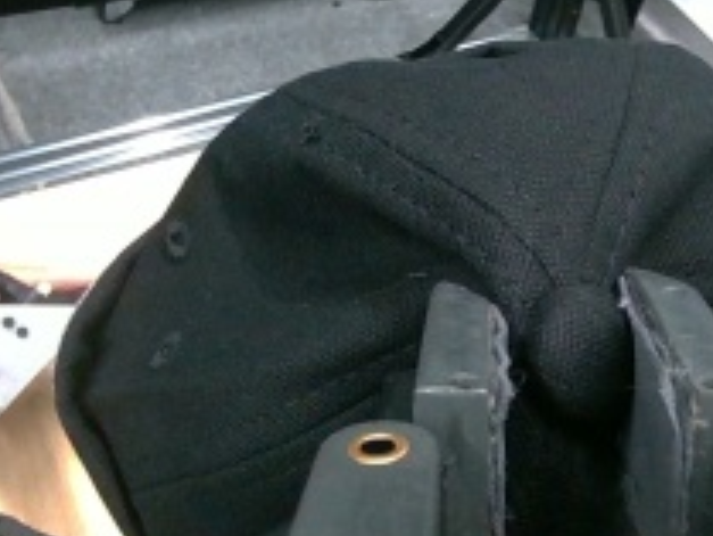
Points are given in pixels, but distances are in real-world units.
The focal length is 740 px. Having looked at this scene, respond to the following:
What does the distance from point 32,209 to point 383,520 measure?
53.7 centimetres

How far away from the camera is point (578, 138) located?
0.386ft

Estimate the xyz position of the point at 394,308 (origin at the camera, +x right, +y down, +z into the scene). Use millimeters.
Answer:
(6, 6, 113)

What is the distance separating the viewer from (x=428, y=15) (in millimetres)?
1729

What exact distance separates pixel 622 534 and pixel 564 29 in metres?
1.621

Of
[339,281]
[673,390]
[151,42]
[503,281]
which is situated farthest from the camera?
[151,42]

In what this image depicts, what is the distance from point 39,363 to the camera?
354 millimetres

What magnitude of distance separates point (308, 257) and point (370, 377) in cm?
2.4

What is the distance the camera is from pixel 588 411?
0.301ft

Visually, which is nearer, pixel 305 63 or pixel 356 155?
pixel 356 155

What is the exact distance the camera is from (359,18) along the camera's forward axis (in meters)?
1.705

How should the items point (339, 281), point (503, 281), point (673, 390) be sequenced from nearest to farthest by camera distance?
1. point (673, 390)
2. point (503, 281)
3. point (339, 281)

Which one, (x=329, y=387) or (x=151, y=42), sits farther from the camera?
(x=151, y=42)

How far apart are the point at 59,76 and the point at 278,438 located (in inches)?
61.91

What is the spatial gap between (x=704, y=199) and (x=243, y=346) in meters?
0.081

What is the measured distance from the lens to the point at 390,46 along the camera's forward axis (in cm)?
165.9

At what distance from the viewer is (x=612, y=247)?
104mm

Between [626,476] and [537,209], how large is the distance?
0.039 metres

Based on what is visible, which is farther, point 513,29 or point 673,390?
point 513,29

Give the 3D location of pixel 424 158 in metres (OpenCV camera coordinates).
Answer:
(0.011, -0.017, 0.113)

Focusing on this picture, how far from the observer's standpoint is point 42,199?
21.83 inches

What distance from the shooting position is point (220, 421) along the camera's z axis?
0.124 m

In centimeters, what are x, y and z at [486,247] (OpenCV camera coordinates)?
(1.8, -0.3, 10.4)
